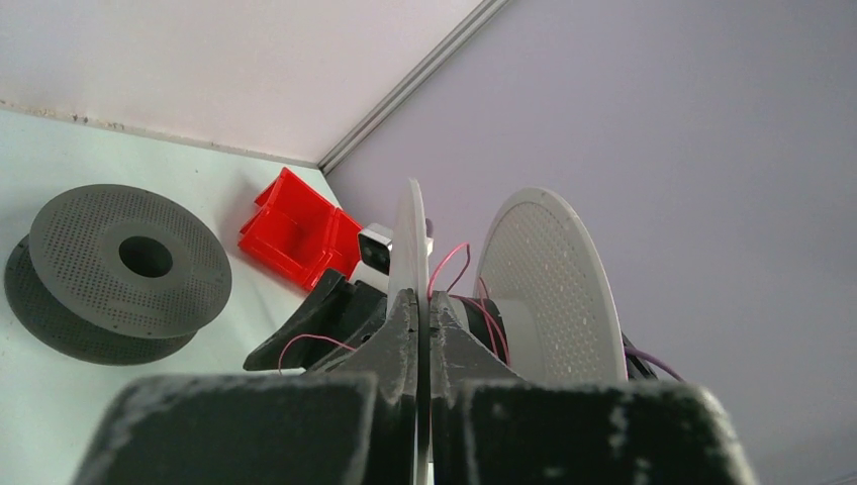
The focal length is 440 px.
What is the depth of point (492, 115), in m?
0.906
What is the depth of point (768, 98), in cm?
70.2
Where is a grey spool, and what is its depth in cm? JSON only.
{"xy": [120, 255], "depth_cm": 47.0}
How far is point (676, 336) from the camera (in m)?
0.766
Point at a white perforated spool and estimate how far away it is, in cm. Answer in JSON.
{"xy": [540, 263], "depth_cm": 18.8}
